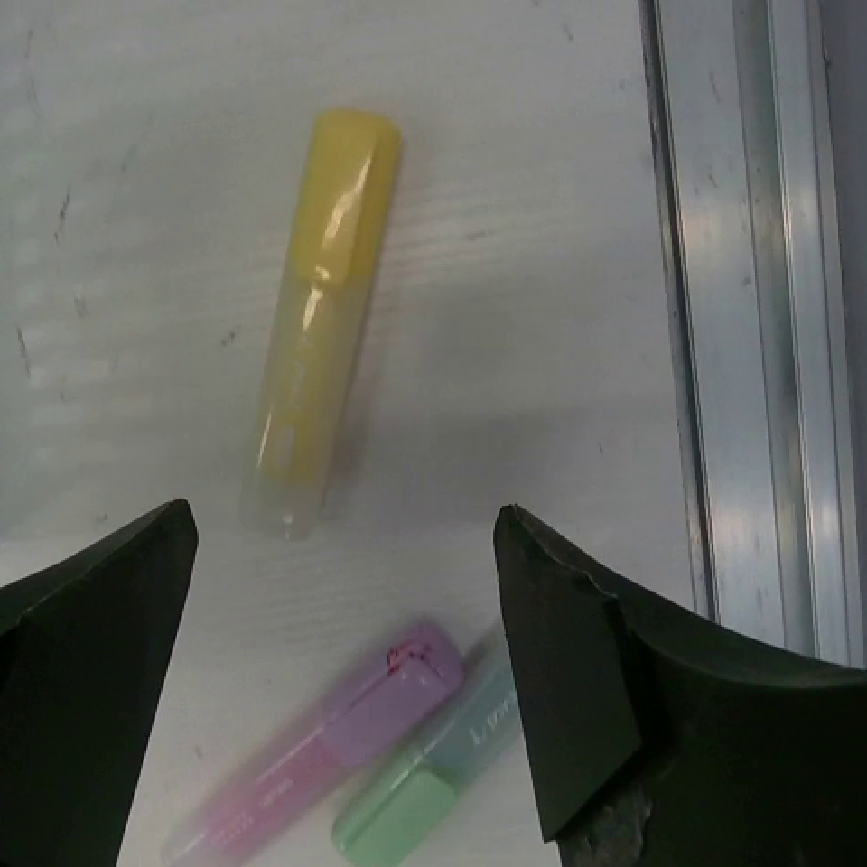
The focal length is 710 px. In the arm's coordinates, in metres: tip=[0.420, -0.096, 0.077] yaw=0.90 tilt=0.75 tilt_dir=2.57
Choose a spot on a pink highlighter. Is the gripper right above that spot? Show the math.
Pink highlighter: at (318, 750)
Spot straight below the gripper: (369, 470)
Offset right in the image ~ -0.014 m
Offset up in the image ~ -0.087 m
Image right, in the arm's axes = (cos(yaw), sin(yaw)) = (cos(0.90), sin(0.90)) = (0.622, 0.783)
Image up, in the arm's axes = (-sin(yaw), cos(yaw)) = (-0.783, 0.622)
Move = offset right * image right + offset up * image up = -0.014 * (0.622, 0.783) + (-0.087) * (-0.783, 0.622) = (0.059, -0.065) m
New position = tip + move = (0.420, -0.096) + (0.059, -0.065) = (0.479, -0.161) m
Distance to move = sqrt(0.059**2 + (-0.065)**2) = 0.088 m
Lined up (within 0.02 m)? 0.088 >= 0.02, so no
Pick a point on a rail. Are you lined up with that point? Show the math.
Rail: at (743, 307)
Spot straight below the gripper: (369, 470)
Offset right in the image ~ 0.107 m
Offset up in the image ~ 0.049 m
Image right, in the arm's axes = (cos(yaw), sin(yaw)) = (cos(0.90), sin(0.90)) = (0.622, 0.783)
Image up, in the arm's axes = (-sin(yaw), cos(yaw)) = (-0.783, 0.622)
Move = offset right * image right + offset up * image up = 0.107 * (0.622, 0.783) + 0.049 * (-0.783, 0.622) = (0.028, 0.114) m
New position = tip + move = (0.420, -0.096) + (0.028, 0.114) = (0.448, 0.018) m
Distance to move = sqrt(0.028**2 + 0.114**2) = 0.117 m
Lined up (within 0.02 m)? 0.117 >= 0.02, so no
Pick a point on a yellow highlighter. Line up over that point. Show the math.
Yellow highlighter: at (318, 326)
Spot straight below the gripper: (369, 470)
Offset right in the image ~ -0.012 m
Offset up in the image ~ 0.041 m
Image right, in the arm's axes = (cos(yaw), sin(yaw)) = (cos(0.90), sin(0.90)) = (0.622, 0.783)
Image up, in the arm's axes = (-sin(yaw), cos(yaw)) = (-0.783, 0.622)
Move = offset right * image right + offset up * image up = -0.012 * (0.622, 0.783) + 0.041 * (-0.783, 0.622) = (-0.040, 0.016) m
New position = tip + move = (0.420, -0.096) + (-0.040, 0.016) = (0.380, -0.080) m
Distance to move = sqrt((-0.040)**2 + 0.016**2) = 0.043 m
Lined up before moving (within 0.02 m)? 0.043 >= 0.02, so no
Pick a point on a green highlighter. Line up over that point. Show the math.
Green highlighter: at (436, 768)
Spot straight below the gripper: (369, 470)
Offset right in the image ~ 0.022 m
Offset up in the image ~ -0.089 m
Image right, in the arm's axes = (cos(yaw), sin(yaw)) = (cos(0.90), sin(0.90)) = (0.622, 0.783)
Image up, in the arm's axes = (-sin(yaw), cos(yaw)) = (-0.783, 0.622)
Move = offset right * image right + offset up * image up = 0.022 * (0.622, 0.783) + (-0.089) * (-0.783, 0.622) = (0.083, -0.038) m
New position = tip + move = (0.420, -0.096) + (0.083, -0.038) = (0.503, -0.134) m
Distance to move = sqrt(0.083**2 + (-0.038)**2) = 0.091 m
Lined up before moving (within 0.02 m)? 0.091 >= 0.02, so no
